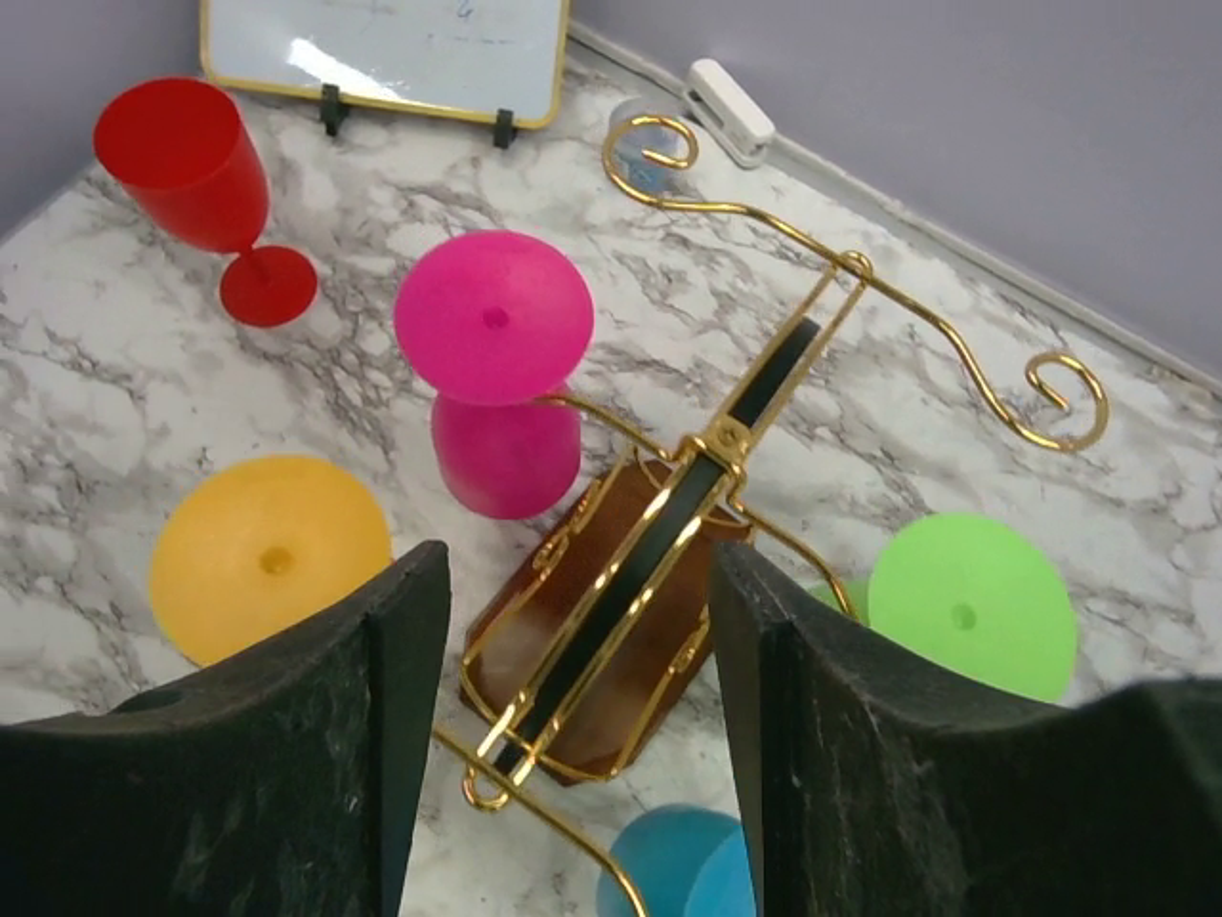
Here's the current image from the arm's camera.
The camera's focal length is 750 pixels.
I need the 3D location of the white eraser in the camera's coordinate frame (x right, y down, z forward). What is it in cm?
10.0, -30.6, 65.7
